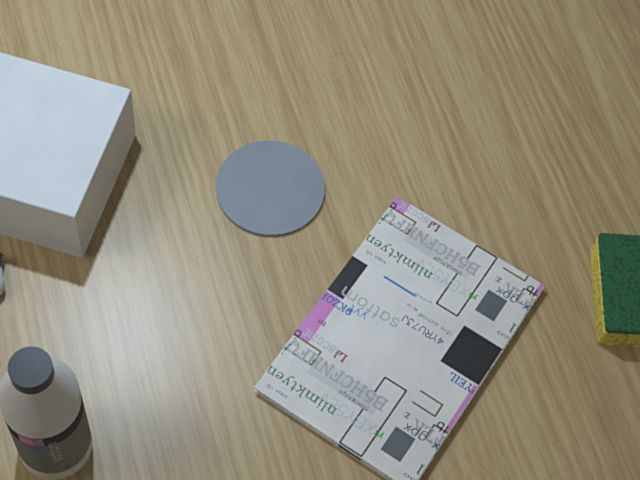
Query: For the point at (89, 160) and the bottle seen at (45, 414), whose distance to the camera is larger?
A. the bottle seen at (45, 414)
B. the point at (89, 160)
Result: B.
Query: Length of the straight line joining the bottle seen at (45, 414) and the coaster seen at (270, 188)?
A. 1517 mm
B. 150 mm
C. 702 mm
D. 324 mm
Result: D.
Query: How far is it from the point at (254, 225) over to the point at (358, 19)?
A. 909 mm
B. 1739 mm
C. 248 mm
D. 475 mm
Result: C.
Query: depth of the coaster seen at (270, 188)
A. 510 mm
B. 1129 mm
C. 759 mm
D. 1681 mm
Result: B.
